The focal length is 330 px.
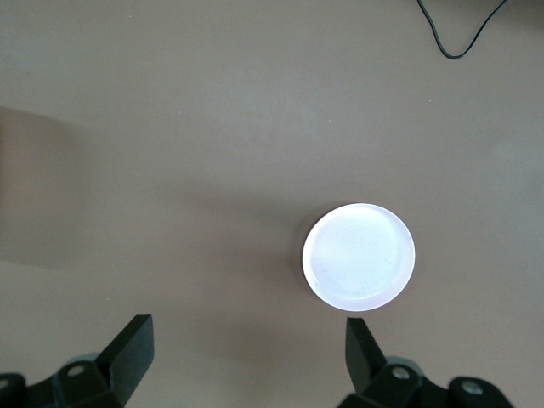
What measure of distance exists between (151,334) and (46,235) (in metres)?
0.53

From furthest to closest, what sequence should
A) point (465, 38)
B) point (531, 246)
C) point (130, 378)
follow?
point (531, 246), point (465, 38), point (130, 378)

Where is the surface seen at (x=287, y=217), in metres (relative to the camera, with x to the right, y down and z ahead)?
(0.023, 0.020, 0.553)

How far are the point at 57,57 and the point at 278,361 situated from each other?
634 mm

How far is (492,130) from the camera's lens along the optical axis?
524 mm

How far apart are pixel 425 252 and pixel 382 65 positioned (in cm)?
31.5

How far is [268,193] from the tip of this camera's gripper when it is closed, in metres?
0.39

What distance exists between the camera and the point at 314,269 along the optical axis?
0.56 meters

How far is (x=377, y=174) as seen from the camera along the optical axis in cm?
53.9

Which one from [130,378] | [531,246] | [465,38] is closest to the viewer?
[130,378]

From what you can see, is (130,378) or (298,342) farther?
(298,342)

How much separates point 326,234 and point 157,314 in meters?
0.33

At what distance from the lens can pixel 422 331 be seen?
0.58 meters

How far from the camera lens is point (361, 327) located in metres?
0.14

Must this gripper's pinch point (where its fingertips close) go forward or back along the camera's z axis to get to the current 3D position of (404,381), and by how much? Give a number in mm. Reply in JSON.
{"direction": "back", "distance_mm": 64}

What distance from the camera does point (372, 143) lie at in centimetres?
53.1

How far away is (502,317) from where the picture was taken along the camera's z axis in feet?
1.88

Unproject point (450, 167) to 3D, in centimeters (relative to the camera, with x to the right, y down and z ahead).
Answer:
(28.7, -6.3, 53.4)

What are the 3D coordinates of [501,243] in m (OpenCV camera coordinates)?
(0.384, 0.065, 0.552)

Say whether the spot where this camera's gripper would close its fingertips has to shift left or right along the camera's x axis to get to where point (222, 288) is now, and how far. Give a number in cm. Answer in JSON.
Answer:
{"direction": "left", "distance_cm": 8.0}

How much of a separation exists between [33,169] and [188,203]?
268mm

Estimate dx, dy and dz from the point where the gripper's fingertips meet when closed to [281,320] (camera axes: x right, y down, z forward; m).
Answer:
(0.024, 0.145, 0.418)

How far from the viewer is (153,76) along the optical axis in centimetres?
52.3

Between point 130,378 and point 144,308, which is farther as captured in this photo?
point 144,308

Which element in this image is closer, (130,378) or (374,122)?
(130,378)

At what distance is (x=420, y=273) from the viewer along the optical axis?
563 mm

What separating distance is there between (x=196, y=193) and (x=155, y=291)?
19.3 cm
